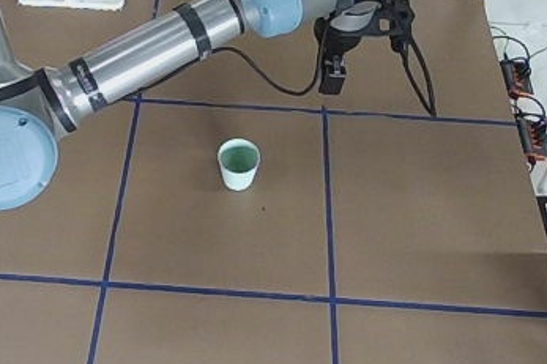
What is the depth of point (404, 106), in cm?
124.8
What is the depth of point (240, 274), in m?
1.032
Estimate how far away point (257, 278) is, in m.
1.030
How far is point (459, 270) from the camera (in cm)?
103.9
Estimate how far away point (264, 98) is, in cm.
126.0
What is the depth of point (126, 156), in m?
1.174
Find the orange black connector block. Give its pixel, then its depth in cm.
(532, 118), 129.5 cm
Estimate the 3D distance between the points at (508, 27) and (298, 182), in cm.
80.2
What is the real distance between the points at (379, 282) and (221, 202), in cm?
31.8
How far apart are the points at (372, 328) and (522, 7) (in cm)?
104.5
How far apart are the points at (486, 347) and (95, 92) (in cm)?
75.6
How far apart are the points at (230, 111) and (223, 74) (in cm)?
10.2
